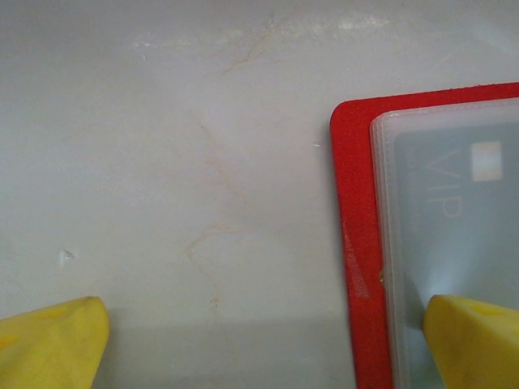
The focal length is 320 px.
Prompt: To aim at the red card, where should the TCP go, across and up or down? Use millimeters. Leave out the unit. Positive means right and up.
Response: (26, 51)

